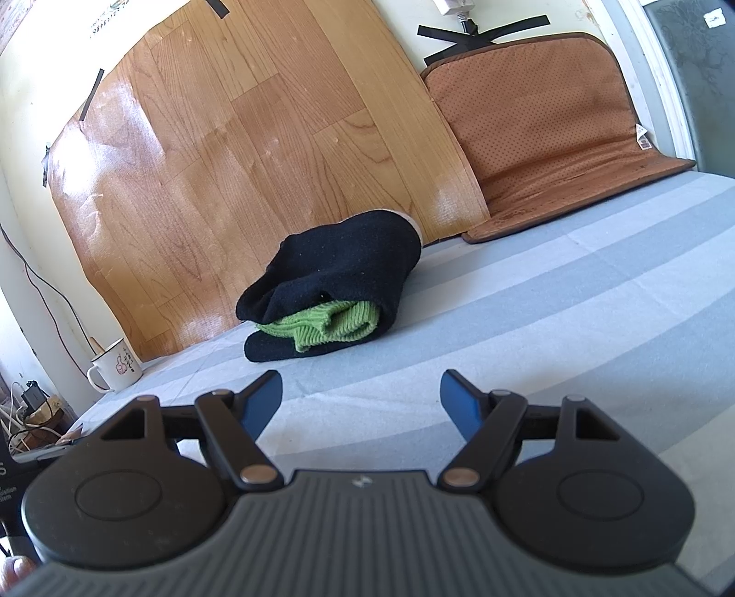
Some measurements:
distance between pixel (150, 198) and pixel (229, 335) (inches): 9.9
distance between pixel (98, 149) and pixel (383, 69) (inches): 19.4
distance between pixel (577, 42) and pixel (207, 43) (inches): 18.4
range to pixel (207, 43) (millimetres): 334
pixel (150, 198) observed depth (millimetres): 441
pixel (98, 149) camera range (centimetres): 41.9
